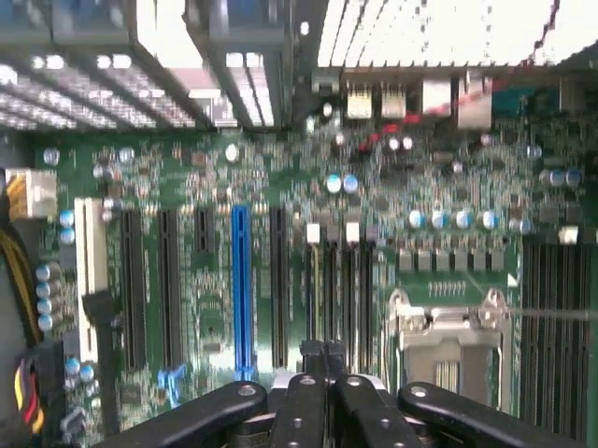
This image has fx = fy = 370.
From where the camera stands, is the point at <251, 273> or the point at <347, 77> closer?

point at <347, 77>

Distance of the motherboard near <280, 187> from the lens, in centimetres? Just the number.

20.6

distance from the point at <48, 267> to the motherboard near <280, 187>, in centimetres? Just the number.

13.4

In three-dimensional space, how far apart are the point at <19, 286> and the point at <502, 268>, in centimetres? Just the number.

26.3

Tell me the distance from the camera to the point at <19, 286>. Answer in centimetres. Just the number.

19.4

At what distance from the camera does the point at <502, 268> appear, in centimetres? Just the number.

20.4

Looking at this photo, would you say the point at <48, 267> is nearer to the camera than the point at <408, 38>? (yes/no)

no

